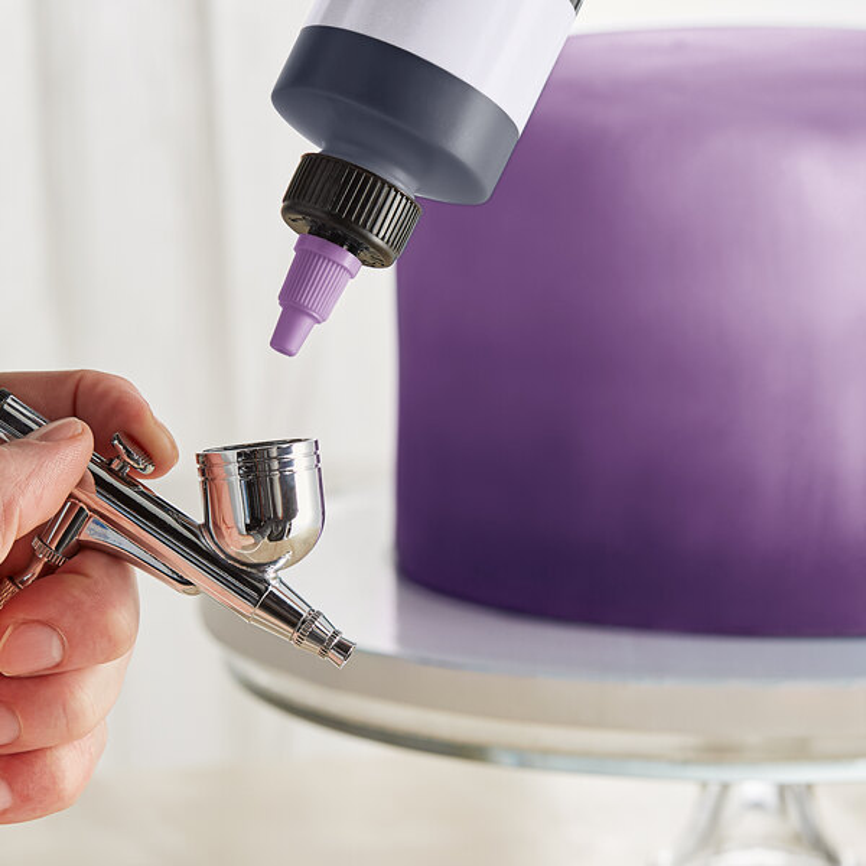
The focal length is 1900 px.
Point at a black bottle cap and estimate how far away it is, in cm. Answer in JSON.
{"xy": [350, 208], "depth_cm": 36.5}
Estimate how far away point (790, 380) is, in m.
0.498
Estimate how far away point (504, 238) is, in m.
0.522
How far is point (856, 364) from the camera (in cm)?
50.0
